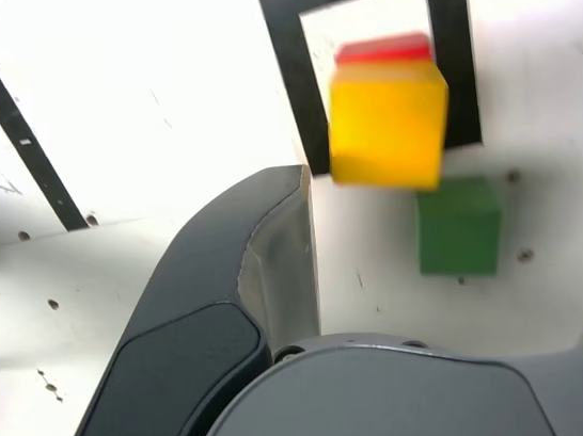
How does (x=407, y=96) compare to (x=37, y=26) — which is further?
(x=37, y=26)

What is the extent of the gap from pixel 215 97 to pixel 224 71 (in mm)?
16

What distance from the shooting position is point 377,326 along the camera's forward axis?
11.86 inches

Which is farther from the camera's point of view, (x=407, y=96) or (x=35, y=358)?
(x=35, y=358)

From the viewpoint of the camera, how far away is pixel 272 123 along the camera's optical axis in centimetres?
23.9

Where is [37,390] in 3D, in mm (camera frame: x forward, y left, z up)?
(423, 252, -172)

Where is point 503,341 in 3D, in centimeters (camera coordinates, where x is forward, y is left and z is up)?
(28.7, -14.8, -8.7)

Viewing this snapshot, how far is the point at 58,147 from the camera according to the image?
275mm

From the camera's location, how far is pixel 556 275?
254 mm

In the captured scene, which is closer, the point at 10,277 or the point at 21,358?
the point at 10,277

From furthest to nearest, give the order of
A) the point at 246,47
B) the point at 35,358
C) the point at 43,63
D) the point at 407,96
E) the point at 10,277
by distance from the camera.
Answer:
the point at 35,358 → the point at 10,277 → the point at 43,63 → the point at 246,47 → the point at 407,96

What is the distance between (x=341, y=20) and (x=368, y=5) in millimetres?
15

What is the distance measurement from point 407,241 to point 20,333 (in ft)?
1.146

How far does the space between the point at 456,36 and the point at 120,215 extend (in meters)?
0.238

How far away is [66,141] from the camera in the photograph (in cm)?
27.1

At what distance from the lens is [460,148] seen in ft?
0.742

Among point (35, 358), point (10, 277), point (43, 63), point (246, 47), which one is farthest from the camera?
point (35, 358)

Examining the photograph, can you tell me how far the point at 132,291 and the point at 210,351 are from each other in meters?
0.285

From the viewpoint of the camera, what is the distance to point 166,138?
25.7 cm

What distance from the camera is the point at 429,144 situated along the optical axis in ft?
0.483

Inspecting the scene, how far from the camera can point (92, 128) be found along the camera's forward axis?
263mm

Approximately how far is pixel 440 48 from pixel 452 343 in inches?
7.96

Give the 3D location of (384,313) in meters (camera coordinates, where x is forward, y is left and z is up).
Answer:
(0.294, -0.066, -0.068)
